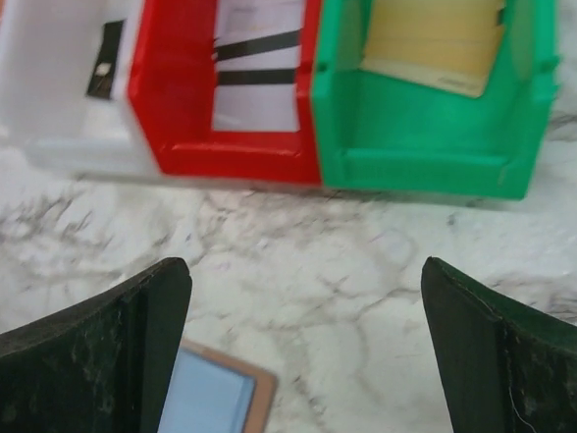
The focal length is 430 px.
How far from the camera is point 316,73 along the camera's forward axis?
0.759 feet

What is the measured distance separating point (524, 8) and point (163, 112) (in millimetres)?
228

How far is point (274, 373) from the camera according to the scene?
29.7 cm

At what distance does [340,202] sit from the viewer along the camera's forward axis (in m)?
0.30

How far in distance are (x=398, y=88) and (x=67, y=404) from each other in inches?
10.69

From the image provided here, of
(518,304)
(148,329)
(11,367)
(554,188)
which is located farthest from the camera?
(554,188)

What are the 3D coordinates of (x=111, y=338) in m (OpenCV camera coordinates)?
(-0.039, 0.027, 0.098)

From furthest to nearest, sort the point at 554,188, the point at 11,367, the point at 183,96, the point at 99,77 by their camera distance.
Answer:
the point at 99,77, the point at 183,96, the point at 554,188, the point at 11,367

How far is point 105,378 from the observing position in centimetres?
9.5

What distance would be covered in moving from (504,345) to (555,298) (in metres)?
0.21

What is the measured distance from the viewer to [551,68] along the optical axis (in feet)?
0.64

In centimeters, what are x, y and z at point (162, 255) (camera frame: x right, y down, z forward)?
(-9.8, 3.0, 33.9)

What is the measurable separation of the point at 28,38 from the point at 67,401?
1.097ft

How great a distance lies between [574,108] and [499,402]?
24.9 cm

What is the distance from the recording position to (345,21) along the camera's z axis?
0.25 m

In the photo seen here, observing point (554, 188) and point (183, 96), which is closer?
point (554, 188)

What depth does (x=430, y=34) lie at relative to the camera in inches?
11.25

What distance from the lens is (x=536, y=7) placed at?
20.2 cm

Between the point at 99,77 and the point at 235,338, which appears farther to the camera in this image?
the point at 99,77

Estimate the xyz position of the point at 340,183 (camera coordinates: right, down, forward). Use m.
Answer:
(0.033, -0.021, 0.266)

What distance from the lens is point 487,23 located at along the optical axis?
27.5cm

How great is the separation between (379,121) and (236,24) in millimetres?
140

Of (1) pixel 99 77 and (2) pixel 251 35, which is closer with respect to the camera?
(2) pixel 251 35
